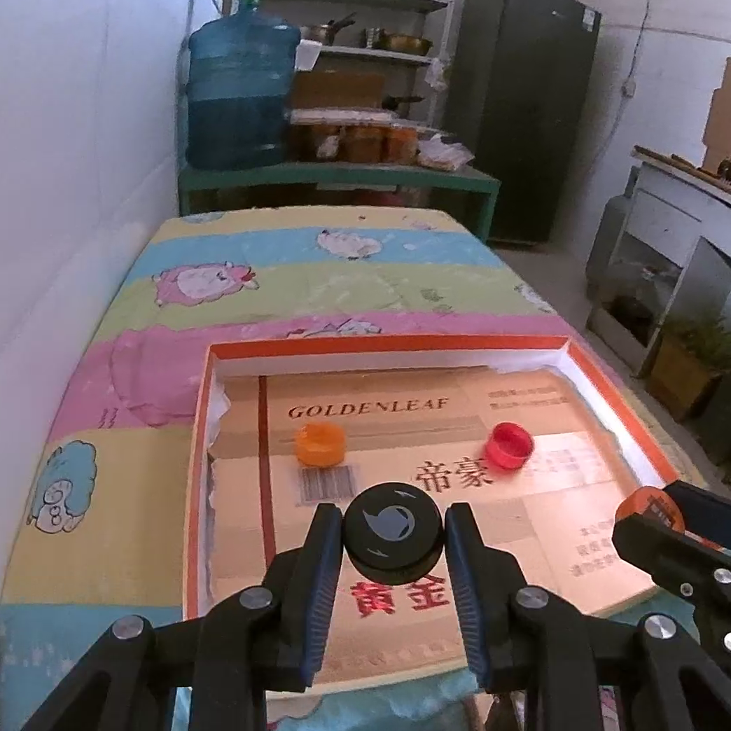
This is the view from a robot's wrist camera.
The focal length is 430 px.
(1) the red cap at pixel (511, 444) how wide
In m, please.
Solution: 0.029 m
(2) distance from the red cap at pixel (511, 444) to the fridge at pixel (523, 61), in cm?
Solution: 207.8 cm
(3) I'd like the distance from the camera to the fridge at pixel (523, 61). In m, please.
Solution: 1.467 m
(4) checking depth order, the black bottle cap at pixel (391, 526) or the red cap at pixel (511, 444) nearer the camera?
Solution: the black bottle cap
